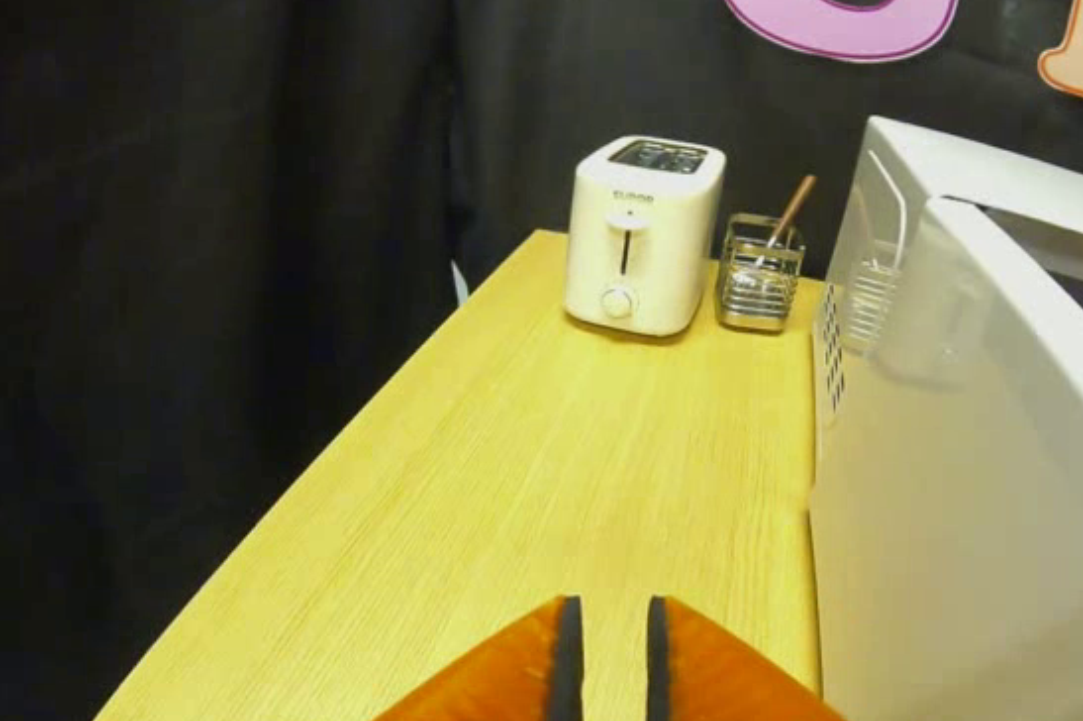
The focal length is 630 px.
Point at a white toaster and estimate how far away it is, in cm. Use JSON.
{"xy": [644, 232], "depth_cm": 53.1}
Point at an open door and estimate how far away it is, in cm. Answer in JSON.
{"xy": [1044, 555], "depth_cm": 13.3}
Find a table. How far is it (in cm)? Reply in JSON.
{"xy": [505, 458], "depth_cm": 41.3}
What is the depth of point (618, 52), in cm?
69.1
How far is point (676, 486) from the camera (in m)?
0.413
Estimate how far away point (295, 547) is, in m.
0.309
